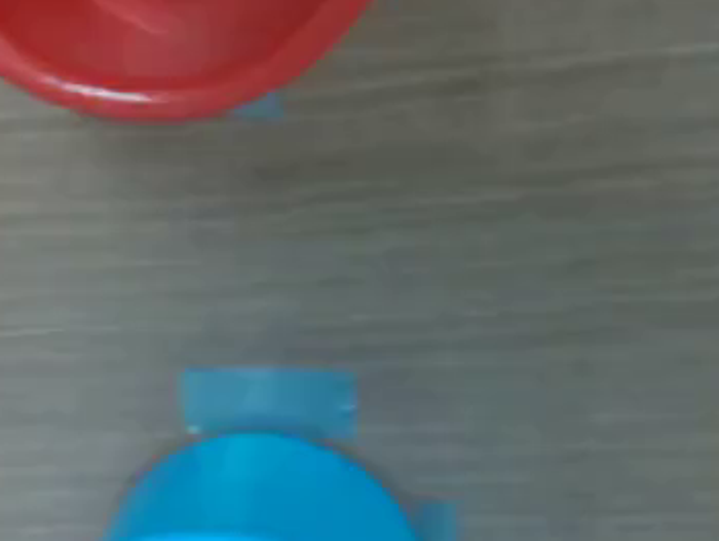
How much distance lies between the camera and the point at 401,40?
0.953 ft

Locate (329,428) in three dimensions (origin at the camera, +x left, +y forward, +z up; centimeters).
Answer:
(0.8, 31.8, -4.0)

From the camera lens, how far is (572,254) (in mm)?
302

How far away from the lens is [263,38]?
0.255m

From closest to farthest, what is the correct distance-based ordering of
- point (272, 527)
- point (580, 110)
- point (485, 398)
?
point (272, 527)
point (580, 110)
point (485, 398)

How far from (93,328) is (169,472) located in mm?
41

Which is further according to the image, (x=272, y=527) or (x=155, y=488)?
(x=155, y=488)

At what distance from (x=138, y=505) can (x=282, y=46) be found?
0.123 meters

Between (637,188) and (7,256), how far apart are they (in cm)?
15.4

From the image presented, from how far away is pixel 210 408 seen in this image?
31.8 centimetres

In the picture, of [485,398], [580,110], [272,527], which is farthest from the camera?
[485,398]

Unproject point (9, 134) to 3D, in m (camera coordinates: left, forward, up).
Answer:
(0.085, 0.302, 0.033)

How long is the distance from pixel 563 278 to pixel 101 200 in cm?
11.4

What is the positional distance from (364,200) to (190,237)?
1.73 inches

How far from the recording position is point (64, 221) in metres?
0.307

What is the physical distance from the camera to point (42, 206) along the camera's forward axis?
306mm

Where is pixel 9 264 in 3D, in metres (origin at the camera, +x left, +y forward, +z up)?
(0.087, 0.311, 0.002)

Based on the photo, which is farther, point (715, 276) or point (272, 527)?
point (715, 276)

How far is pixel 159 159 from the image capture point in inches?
11.87

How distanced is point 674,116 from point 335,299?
9.1cm

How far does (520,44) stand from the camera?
289 mm

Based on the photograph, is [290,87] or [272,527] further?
[290,87]

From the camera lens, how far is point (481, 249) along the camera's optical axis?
0.995 ft
